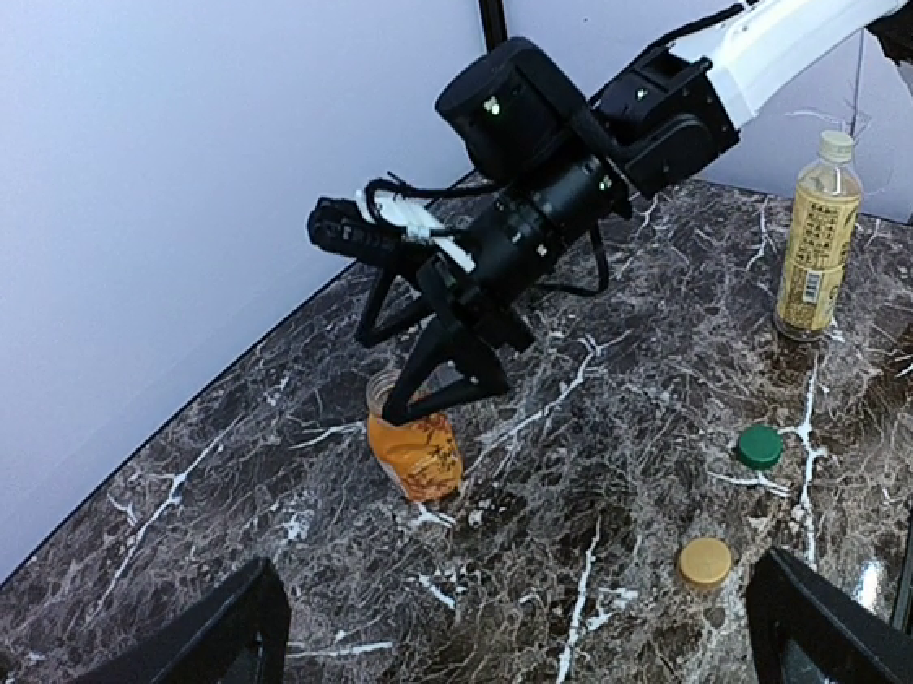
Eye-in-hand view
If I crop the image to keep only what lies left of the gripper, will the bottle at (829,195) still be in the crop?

no

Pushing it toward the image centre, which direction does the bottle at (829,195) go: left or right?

left

